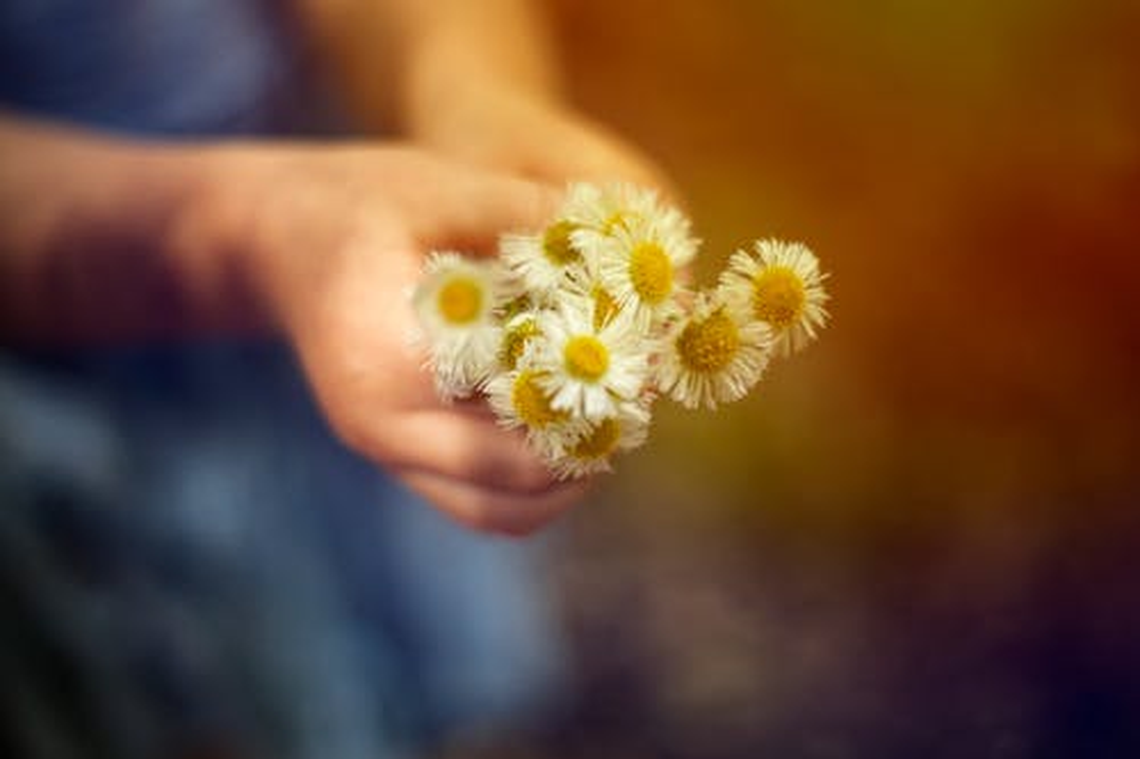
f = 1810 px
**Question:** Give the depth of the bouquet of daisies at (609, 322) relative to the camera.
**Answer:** 379 millimetres

